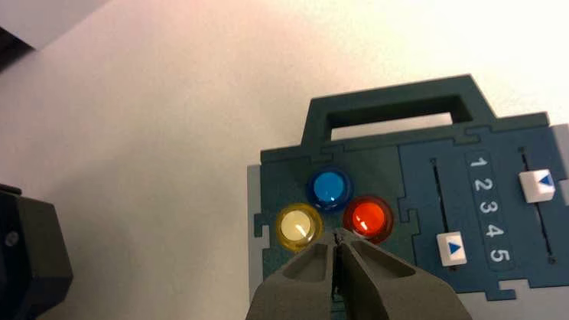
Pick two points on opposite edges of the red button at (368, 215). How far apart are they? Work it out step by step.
Physical size ≈ 3.1 cm
Endpoints: (348, 205), (391, 228)
Apparent size = √((391 − 348)² + (228 − 205)²) = 49 px
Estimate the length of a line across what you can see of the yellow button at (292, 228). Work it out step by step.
Physical size ≈ 3.2 cm
Endpoints: (277, 239), (317, 212)
Apparent size = √((317 − 277)² + (239 − 212)²) = 48 px
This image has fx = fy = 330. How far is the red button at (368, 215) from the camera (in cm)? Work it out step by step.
Depth = focal length × physical size / apparent size = 330 × 3.1 / 49 = 20.9 cm
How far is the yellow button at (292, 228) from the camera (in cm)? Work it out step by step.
Depth = focal length × physical size / apparent size = 330 × 3.2 / 48 = 22.0 cm
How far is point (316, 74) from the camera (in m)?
0.350
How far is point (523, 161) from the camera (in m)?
0.206
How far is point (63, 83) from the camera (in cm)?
41.4
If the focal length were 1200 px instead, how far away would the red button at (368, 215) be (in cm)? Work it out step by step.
Depth = focal length × physical size / apparent size = 1200 × 3.1 / 49 = 75.9 cm
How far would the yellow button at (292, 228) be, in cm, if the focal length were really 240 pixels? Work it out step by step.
Depth = focal length × physical size / apparent size = 240 × 3.2 / 48 = 16.0 cm
